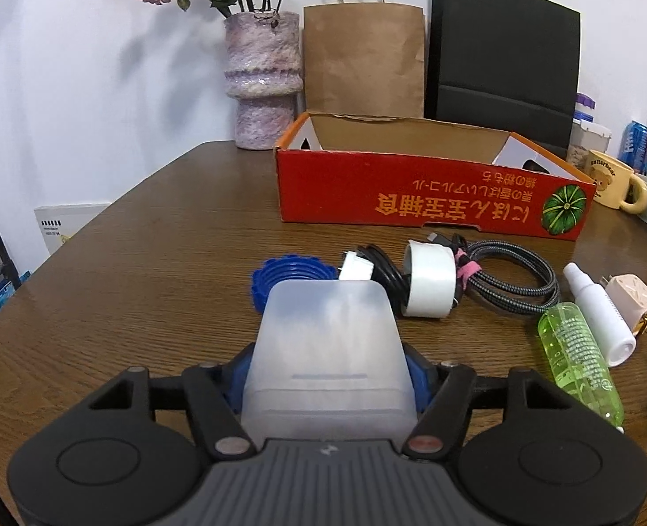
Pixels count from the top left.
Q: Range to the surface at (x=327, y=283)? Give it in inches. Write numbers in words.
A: Six inches.
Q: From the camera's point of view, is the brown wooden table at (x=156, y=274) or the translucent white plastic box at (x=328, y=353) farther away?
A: The brown wooden table.
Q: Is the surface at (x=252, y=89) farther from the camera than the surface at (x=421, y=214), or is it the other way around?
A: The surface at (x=252, y=89).
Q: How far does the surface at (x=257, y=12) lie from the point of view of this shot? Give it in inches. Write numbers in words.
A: Sixteen inches.
